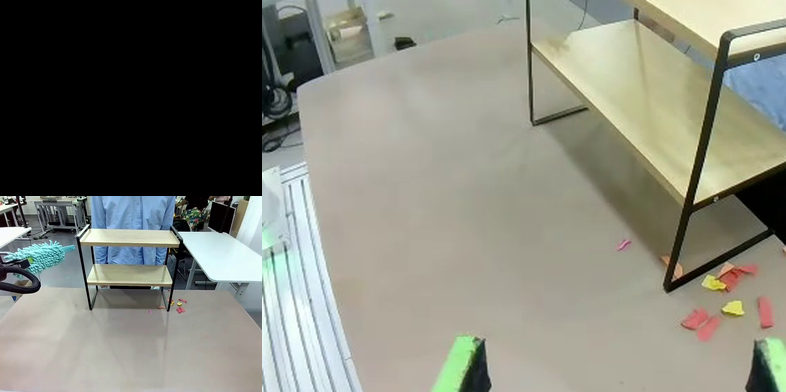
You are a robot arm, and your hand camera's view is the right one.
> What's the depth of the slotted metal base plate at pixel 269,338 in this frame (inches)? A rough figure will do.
30 in
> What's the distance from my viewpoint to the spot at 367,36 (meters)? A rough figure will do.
2.77 m
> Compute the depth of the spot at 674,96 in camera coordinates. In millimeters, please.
642 mm
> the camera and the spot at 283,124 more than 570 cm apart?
No
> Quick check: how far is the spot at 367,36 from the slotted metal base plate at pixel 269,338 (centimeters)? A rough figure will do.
238 cm
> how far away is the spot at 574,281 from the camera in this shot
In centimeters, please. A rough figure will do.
64 cm
